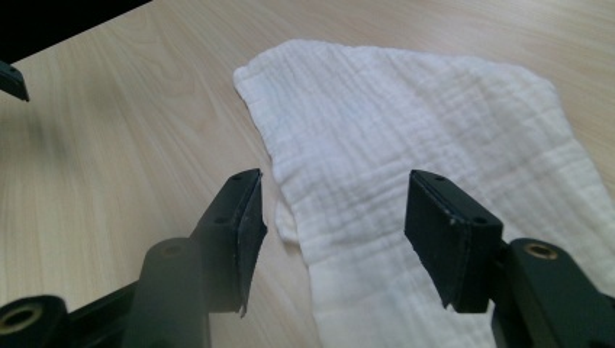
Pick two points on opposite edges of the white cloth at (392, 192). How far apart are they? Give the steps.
True size: about 17.0 cm
Endpoints: (277, 227), (574, 139)
Size in the image = sqrt((574 - 277)^2 + (227 - 139)^2) = 310 px
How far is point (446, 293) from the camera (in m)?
0.077
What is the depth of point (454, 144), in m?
0.189
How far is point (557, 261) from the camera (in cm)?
6.1
